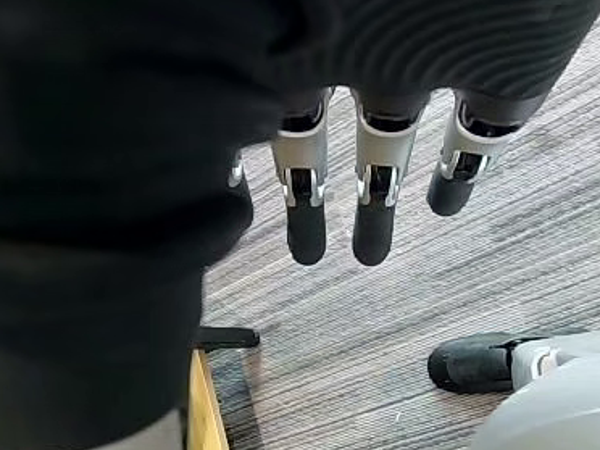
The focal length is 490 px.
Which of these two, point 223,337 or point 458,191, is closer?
point 458,191

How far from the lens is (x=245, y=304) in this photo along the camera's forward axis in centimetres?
71.7

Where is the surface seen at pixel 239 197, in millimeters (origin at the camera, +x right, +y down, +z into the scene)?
(-7, -3, 58)

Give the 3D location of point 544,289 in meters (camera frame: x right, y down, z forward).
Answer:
(0.263, 0.068, 0.502)

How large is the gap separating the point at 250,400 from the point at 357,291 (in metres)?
0.230

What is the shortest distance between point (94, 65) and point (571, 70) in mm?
602

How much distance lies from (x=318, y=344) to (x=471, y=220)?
0.255m

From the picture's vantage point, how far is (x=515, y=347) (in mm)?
481

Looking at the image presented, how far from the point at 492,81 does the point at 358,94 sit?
2.4 cm

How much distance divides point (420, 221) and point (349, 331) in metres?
0.167

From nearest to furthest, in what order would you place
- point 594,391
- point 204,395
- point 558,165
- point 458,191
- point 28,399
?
point 28,399 < point 594,391 < point 458,191 < point 558,165 < point 204,395

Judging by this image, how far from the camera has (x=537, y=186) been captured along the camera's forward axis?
0.525m

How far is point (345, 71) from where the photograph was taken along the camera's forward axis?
67mm

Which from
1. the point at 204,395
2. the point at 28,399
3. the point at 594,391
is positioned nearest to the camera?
the point at 28,399

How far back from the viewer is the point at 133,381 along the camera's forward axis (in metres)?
0.053

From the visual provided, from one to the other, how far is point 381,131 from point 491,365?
443 mm

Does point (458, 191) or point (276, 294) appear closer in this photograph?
point (458, 191)

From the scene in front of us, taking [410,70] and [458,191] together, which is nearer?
[410,70]

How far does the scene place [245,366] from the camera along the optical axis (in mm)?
699

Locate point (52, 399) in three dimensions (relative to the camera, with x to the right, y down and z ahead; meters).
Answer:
(-0.025, 0.018, 0.050)

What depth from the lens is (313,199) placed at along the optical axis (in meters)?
0.145

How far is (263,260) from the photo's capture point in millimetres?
713

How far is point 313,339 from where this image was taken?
64.6cm
